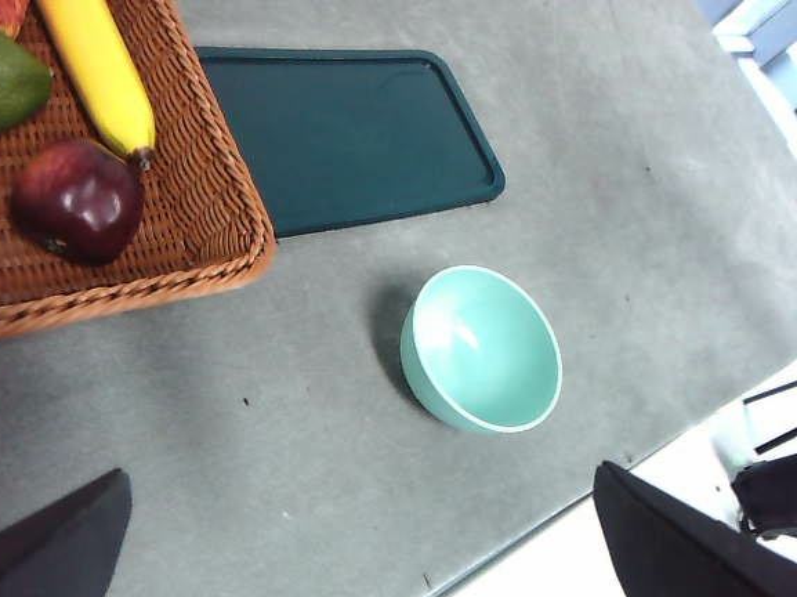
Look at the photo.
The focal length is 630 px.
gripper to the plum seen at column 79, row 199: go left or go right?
left
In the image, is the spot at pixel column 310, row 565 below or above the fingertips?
below
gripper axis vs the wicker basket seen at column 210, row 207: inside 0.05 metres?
no
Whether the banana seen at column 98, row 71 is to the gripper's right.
no
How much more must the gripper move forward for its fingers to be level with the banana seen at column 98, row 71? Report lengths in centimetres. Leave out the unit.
30.4
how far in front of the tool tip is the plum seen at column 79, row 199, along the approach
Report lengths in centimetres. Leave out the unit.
22.0
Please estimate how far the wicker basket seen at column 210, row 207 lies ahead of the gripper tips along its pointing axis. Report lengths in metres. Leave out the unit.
0.285
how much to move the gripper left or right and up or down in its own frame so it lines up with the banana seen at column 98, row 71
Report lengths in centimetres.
left: 16.1 and up: 8.5
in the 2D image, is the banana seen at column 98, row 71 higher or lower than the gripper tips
higher
